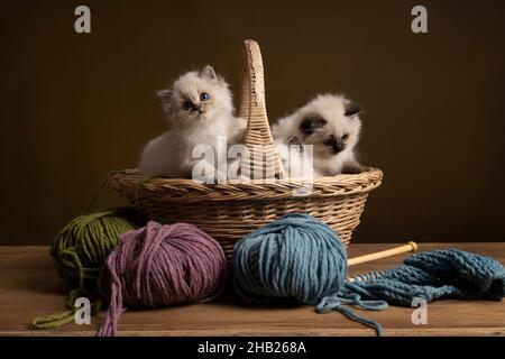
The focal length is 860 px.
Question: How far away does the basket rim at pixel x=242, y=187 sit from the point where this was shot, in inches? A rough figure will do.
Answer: Roughly 45 inches from the viewpoint.

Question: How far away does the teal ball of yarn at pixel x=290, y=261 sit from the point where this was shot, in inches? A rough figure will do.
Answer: Roughly 42 inches from the viewpoint.

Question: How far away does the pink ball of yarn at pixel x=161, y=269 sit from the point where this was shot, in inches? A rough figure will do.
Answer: Roughly 42 inches from the viewpoint.

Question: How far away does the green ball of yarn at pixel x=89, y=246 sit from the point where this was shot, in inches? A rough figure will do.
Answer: Roughly 46 inches from the viewpoint.

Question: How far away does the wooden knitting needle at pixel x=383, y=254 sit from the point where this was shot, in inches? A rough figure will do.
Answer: Roughly 51 inches from the viewpoint.

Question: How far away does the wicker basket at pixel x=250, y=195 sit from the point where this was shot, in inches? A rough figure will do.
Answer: Roughly 45 inches from the viewpoint.

